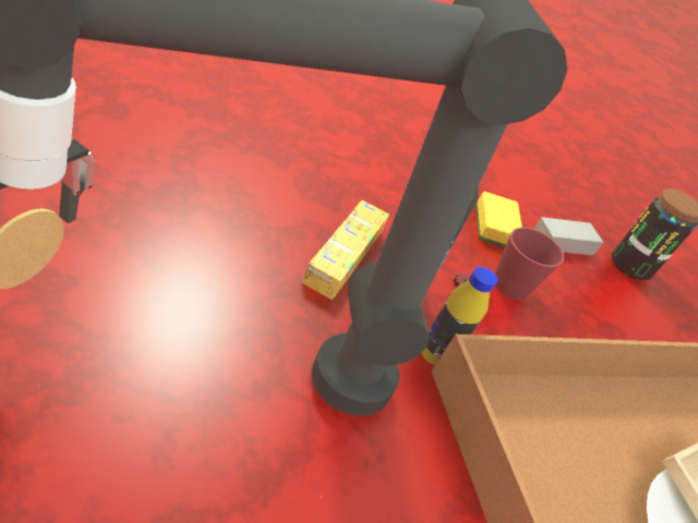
Query: The coaster located at 21,248 and the block located at 570,235: distance?
A. 86.5 centimeters
B. 22.0 centimeters
C. 171.4 centimeters
D. 43.6 centimeters
Result: A
Query: What's the z-distance of the coaster located at 21,248 from the camera?
A. 59.6 centimeters
B. 31.4 centimeters
C. 113.1 centimeters
Result: A
Query: Next, the distance between the jar located at 657,234 and pixel 483,298.
A. 46.5 centimeters
B. 23.6 centimeters
Result: A
Query: Quick one: depth of the block located at 570,235?
A. 182.2 centimeters
B. 113.2 centimeters
Result: B
Query: What's the z-distance of pixel 532,242 from the camera?
A. 69.3 centimeters
B. 102.1 centimeters
Result: B
Query: Quick one: depth of the jar located at 657,234?
A. 24.4 centimeters
B. 51.7 centimeters
C. 109.4 centimeters
D. 231.6 centimeters
Result: C
